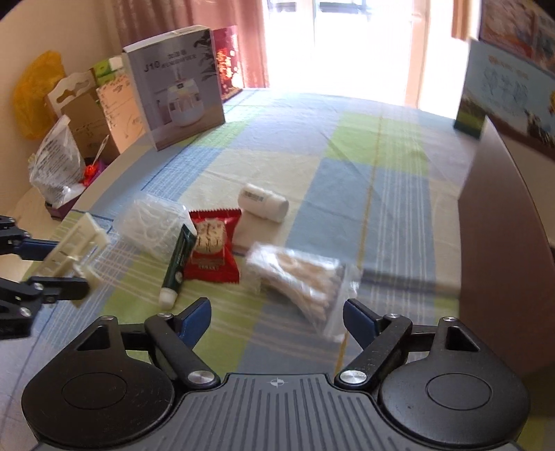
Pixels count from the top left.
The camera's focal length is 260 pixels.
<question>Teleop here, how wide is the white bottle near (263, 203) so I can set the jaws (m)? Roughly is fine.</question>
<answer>0.03 m</answer>
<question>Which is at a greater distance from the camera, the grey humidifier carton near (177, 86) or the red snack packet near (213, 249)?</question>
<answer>the grey humidifier carton</answer>
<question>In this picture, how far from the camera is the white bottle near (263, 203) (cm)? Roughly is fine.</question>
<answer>24 cm</answer>
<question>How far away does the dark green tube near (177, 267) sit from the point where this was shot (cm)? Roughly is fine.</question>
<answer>22 cm</answer>
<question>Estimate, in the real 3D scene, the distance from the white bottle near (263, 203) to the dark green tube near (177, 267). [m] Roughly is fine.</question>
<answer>0.10 m</answer>
